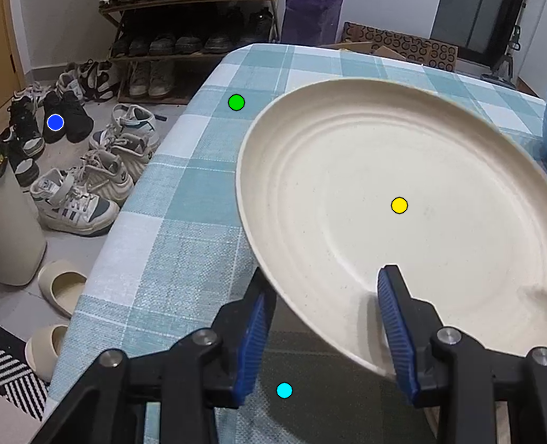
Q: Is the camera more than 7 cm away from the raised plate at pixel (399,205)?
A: yes
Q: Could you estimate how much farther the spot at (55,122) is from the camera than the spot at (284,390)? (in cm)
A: 86.5 cm
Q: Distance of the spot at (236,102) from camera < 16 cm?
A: no
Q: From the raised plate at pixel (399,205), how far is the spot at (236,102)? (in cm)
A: 26.1 cm
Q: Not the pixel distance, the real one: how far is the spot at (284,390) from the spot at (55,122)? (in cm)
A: 131.6 cm
